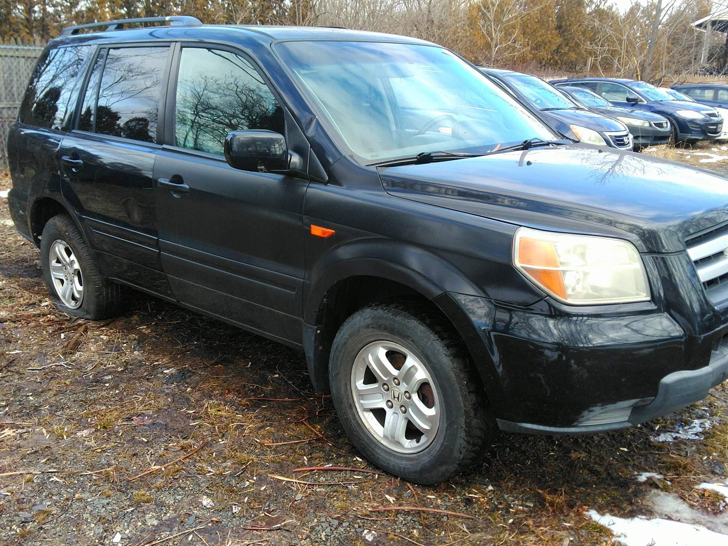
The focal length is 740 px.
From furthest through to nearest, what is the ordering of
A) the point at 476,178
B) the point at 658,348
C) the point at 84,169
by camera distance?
the point at 84,169 → the point at 476,178 → the point at 658,348

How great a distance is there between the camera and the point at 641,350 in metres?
2.59

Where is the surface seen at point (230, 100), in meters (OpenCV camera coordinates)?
(-0.68, -0.87, 3.76)

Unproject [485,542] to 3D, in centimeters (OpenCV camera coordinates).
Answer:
(46, 101, 274)

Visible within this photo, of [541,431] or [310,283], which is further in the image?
[310,283]

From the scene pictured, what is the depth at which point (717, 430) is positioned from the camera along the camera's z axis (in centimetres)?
358

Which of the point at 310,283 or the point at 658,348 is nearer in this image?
the point at 658,348

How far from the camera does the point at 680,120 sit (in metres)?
16.6

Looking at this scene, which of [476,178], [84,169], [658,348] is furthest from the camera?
[84,169]

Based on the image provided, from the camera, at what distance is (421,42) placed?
4.43 meters

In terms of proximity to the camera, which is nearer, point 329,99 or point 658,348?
point 658,348

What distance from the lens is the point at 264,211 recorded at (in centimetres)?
350

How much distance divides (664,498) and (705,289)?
898 millimetres

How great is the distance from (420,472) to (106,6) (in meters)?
17.9

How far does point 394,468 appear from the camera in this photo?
3.13 metres

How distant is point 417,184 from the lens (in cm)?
305

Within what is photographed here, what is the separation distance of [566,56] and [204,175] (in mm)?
30967

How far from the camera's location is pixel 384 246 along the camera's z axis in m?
2.99

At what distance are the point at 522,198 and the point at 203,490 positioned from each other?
1.79 m

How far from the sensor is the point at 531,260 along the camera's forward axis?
8.64 ft

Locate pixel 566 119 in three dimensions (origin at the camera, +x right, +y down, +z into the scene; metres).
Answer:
(2.83, -2.14, 10.37)

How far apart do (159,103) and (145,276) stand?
3.33 ft

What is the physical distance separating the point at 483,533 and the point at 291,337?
132cm
